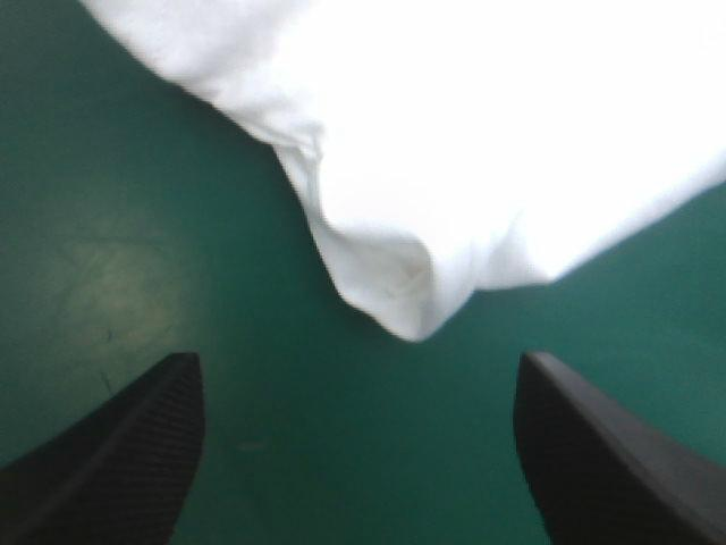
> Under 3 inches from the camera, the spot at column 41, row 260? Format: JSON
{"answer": false}
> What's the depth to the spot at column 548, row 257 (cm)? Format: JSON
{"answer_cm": 16}
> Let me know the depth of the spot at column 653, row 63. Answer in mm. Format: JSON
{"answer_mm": 158}
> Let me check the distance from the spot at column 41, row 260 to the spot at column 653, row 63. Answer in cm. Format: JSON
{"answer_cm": 19}
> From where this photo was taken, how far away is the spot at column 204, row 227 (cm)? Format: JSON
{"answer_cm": 17}
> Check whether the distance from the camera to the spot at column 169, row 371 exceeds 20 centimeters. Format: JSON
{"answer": false}
